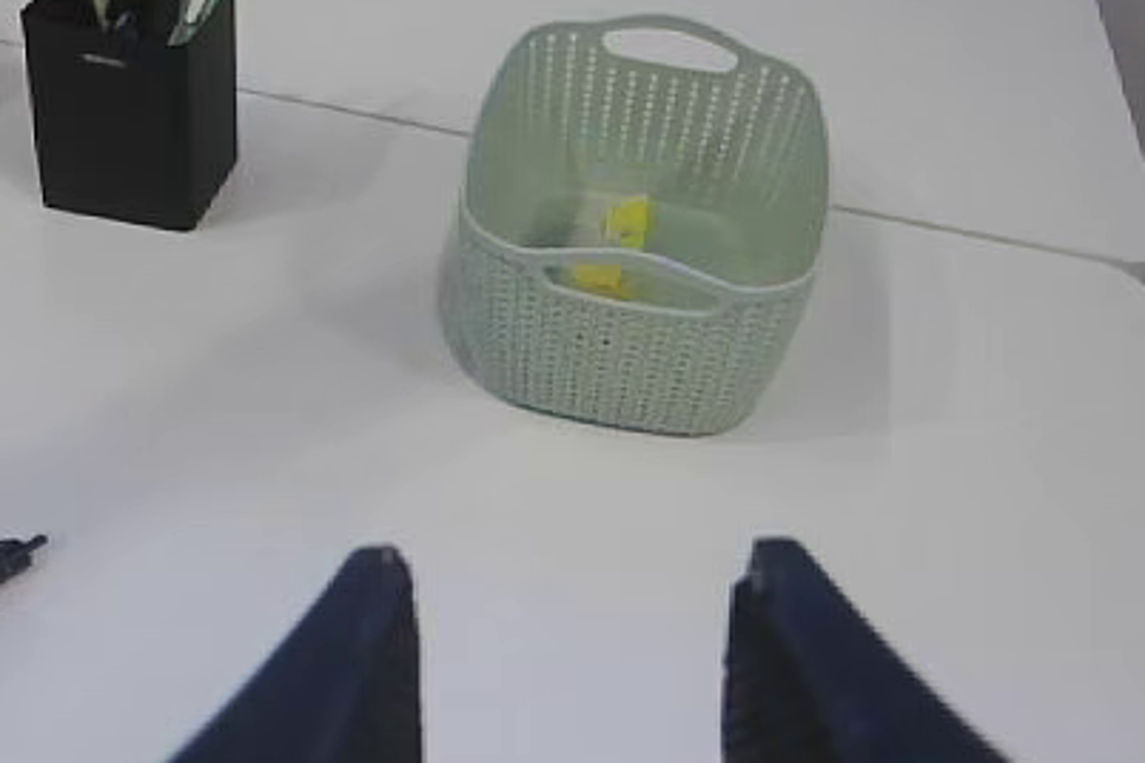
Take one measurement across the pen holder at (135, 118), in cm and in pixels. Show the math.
True size ≈ 9.3 cm
Edges: (32, 98), (234, 98)
Size in pixels = 234 - 32 = 202 px
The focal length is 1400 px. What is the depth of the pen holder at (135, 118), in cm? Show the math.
Depth = focal length · true size / size in pixels = 1400 · 9.3 / 202 = 64.5 cm
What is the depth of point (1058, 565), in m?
0.570
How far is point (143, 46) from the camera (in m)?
0.616
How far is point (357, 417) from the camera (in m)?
0.587
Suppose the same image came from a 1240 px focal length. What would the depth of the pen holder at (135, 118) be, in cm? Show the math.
Depth = focal length · true size / size in pixels = 1240 · 9.3 / 202 = 57.1 cm
